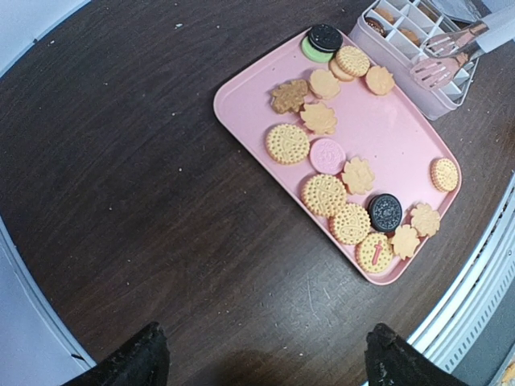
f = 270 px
How far sideways must you move the gripper to be aligned with the pink tray seen at (383, 130)?
right: 5.9 in
would 5 in of forward travel leave the gripper short of the pale pink round cookie seen at (326, 153)
Answer yes or no.
yes
Shift the hand to face the pale pink round cookie seen at (326, 153): how much over and up or down?
right: 2.6 in and up: 0.5 in
How far forward, along the gripper's axis, is the pink tray seen at (383, 130) from the tips of the jaws?
10.5 in
